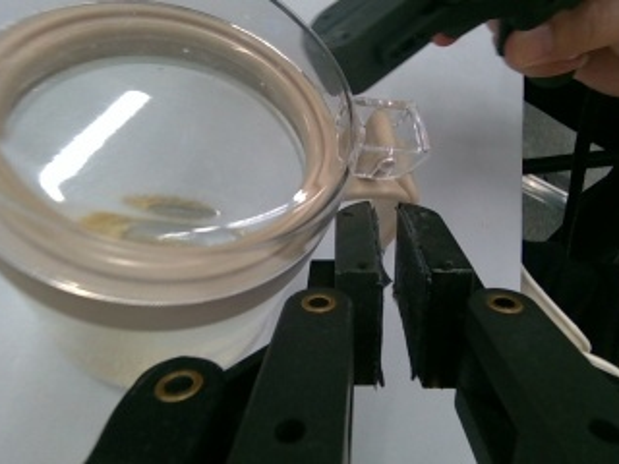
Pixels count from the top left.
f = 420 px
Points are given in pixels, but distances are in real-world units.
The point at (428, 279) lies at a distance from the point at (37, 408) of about 0.136m.
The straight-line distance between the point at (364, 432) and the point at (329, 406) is 0.132m.
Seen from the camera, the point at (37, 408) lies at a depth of 0.141m.
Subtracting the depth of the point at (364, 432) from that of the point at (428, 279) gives -0.092m.
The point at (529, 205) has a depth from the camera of 1.314m.
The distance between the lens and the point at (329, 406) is 0.049m.
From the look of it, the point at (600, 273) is 0.322m from the camera.
